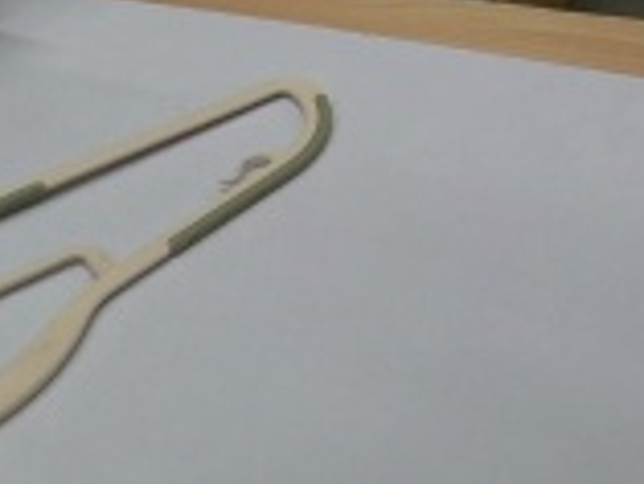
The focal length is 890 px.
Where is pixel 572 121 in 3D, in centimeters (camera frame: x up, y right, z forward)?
(5.0, 10.1, 38.3)

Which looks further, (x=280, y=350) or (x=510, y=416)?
(x=280, y=350)

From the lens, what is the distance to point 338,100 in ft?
1.377

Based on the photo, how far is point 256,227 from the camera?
34.7 cm

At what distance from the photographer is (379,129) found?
0.396 metres

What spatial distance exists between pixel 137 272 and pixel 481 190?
0.135m

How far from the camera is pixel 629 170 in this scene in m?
0.353

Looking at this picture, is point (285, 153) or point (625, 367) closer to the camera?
point (625, 367)

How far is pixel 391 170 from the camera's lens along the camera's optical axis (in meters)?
0.369

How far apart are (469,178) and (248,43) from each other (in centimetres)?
17.4

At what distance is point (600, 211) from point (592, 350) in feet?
0.232

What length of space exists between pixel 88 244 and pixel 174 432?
0.110m

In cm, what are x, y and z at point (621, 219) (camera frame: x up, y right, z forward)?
(0.8, 10.4, 33.0)

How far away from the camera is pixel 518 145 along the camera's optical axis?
37.3 centimetres

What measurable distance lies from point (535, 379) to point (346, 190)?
4.70 inches

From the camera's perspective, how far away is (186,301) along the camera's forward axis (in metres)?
0.316

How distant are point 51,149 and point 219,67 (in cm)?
10.0

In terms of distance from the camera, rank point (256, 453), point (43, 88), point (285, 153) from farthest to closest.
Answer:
point (43, 88), point (285, 153), point (256, 453)

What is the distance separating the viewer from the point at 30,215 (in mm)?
369

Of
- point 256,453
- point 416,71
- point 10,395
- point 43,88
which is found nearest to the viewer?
point 256,453

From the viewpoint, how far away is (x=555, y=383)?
27.2 cm

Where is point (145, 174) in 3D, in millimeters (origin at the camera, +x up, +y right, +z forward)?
(30, -78, 385)

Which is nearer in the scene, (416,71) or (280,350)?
(280,350)
